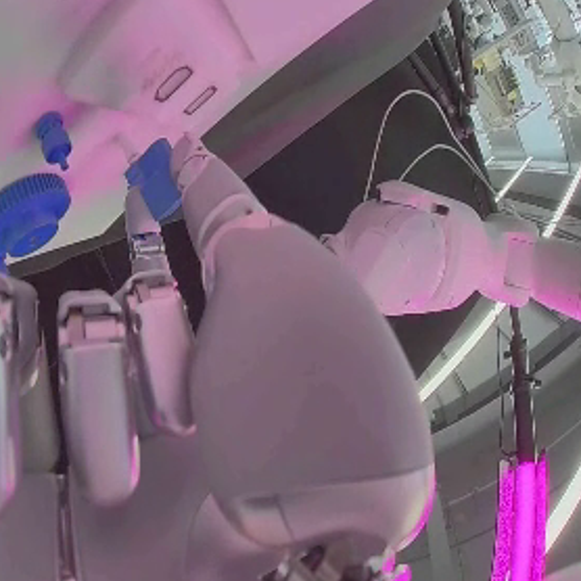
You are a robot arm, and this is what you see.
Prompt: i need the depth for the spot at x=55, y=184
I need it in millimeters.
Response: ~114 millimeters

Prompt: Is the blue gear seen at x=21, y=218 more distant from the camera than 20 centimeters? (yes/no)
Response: No

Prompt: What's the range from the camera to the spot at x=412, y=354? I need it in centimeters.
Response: ~128.2 centimeters

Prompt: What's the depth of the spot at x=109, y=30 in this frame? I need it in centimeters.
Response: ~6.6 centimeters

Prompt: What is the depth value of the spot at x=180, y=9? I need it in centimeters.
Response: ~8.4 centimeters

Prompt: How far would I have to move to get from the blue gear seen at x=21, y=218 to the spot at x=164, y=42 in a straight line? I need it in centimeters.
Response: ~10.9 centimeters

